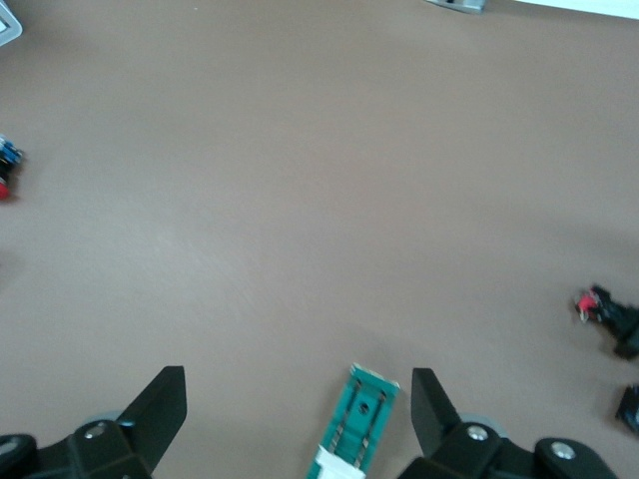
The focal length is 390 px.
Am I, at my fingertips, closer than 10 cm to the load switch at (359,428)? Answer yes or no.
no
